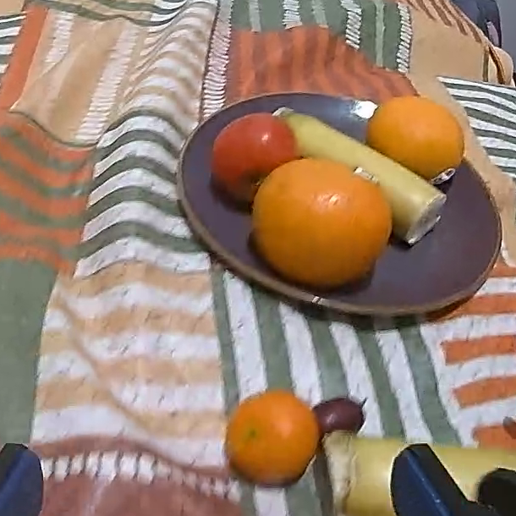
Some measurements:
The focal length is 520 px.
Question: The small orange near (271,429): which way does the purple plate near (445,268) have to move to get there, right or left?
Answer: left

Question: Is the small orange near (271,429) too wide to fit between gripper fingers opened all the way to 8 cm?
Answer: no

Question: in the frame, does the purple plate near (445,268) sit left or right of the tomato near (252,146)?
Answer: right

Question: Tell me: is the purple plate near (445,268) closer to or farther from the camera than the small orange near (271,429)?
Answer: farther

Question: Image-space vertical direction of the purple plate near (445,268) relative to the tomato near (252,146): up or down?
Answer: down

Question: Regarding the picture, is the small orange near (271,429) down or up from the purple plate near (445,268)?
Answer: down

